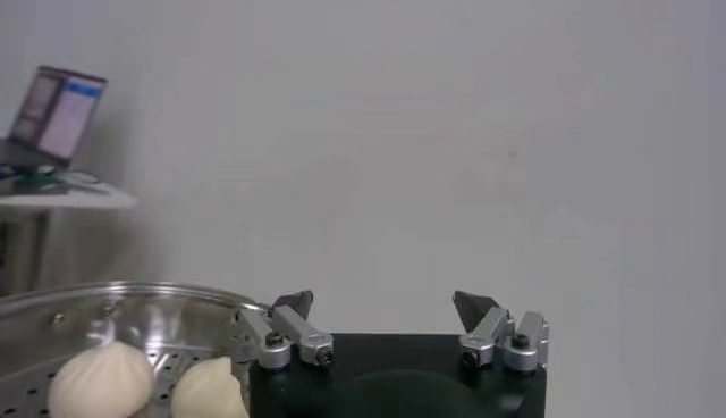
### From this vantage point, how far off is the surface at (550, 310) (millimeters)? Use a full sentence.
The camera's distance to the surface at (550, 310) comes out to 406 millimetres.

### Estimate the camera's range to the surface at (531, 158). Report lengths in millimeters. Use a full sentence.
From where the picture was taken, the surface at (531, 158) is about 425 millimetres away.

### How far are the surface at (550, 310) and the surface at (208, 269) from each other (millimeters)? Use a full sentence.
The direct distance between the surface at (550, 310) and the surface at (208, 269) works out to 660 millimetres.

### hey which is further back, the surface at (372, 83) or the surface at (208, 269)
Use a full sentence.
In terms of distance to the camera, between the surface at (372, 83) and the surface at (208, 269) the larger belongs to the surface at (208, 269).

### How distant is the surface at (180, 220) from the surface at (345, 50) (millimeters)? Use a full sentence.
Between the surface at (345, 50) and the surface at (180, 220), the distance is 549 millimetres.

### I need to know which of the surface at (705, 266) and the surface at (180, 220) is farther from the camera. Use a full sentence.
Of the surface at (705, 266) and the surface at (180, 220), the one with the larger depth is the surface at (180, 220).

